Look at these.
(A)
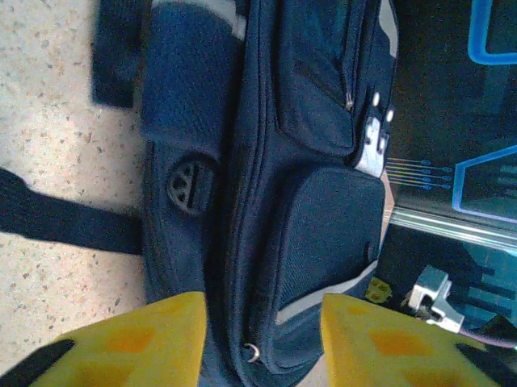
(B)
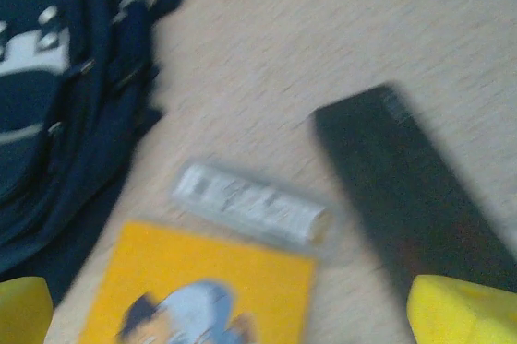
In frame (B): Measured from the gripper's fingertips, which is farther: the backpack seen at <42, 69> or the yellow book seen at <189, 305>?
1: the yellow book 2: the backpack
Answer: 2: the backpack
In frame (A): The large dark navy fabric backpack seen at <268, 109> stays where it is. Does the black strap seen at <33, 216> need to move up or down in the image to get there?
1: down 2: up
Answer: 2: up
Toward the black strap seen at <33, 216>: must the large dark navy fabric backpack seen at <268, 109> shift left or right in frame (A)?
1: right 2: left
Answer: 2: left
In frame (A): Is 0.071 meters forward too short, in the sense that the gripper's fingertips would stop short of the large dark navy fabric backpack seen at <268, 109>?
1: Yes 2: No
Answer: 1: Yes
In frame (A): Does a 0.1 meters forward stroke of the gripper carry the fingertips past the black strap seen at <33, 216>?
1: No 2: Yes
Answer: 2: Yes
